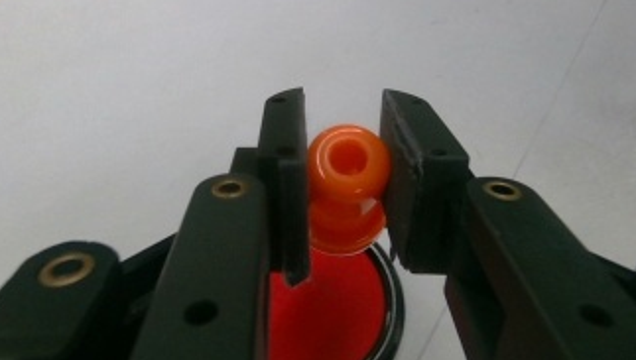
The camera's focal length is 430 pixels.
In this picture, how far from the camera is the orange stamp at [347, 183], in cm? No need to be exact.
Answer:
10 centimeters
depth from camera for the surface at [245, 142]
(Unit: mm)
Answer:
196 millimeters
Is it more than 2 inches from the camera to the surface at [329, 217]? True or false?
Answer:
True
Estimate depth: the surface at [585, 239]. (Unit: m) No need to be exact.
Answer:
0.18 meters
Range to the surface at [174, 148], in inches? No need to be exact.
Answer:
7 inches
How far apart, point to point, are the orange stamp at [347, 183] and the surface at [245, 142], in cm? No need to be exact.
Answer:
11 centimeters
